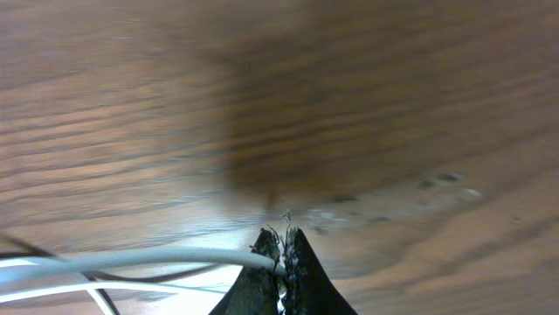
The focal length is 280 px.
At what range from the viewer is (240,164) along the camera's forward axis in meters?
0.130

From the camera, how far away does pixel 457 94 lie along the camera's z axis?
0.426ft

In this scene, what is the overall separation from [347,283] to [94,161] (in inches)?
5.17

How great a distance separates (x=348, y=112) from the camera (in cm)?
13.0

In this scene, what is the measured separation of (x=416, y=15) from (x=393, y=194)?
0.082 metres

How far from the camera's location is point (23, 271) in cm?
13.2

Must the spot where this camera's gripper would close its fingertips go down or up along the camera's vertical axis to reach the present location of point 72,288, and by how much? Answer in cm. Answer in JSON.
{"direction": "down", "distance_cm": 2.8}

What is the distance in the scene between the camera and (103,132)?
5.06 inches

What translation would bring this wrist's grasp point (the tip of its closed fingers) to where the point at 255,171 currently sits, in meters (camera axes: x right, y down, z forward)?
(-0.010, -0.028, 0.036)

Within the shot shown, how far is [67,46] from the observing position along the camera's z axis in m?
0.126

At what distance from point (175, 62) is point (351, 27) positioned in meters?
0.081

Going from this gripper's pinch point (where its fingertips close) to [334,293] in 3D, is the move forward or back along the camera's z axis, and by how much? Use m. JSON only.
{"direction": "back", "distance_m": 0.036}

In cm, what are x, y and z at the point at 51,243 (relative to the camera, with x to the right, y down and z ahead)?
(-10.6, 4.1, 13.2)

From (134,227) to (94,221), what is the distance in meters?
0.019

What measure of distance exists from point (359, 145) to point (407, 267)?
6.3 centimetres

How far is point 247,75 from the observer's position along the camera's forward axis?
0.420ft

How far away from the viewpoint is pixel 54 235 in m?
0.131

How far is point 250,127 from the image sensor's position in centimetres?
12.9

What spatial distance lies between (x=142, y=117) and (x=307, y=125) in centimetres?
7.5

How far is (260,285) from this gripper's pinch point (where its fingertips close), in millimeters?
34

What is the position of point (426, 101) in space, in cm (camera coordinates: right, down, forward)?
(6.9, -2.5, 13.0)

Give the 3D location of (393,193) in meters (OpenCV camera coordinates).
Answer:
(0.055, 0.018, 0.133)
